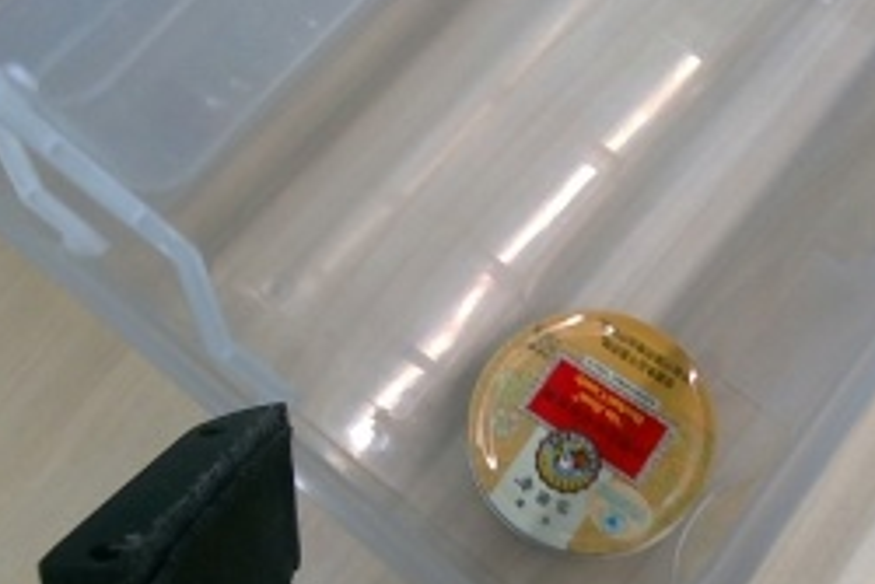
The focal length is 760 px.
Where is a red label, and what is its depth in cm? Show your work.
Position in the image: (593, 431)
Opposite edges: (547, 383), (652, 452)
Apparent size = √((652 − 547)² + (452 − 383)²) = 126 px
Actual size ≈ 3.5 cm
Distance from the camera = focal length × actual size / apparent size = 760 × 3.5 / 126 = 21.1 cm
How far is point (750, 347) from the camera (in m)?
0.244
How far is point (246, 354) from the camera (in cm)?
24.1
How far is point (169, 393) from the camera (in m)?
0.245
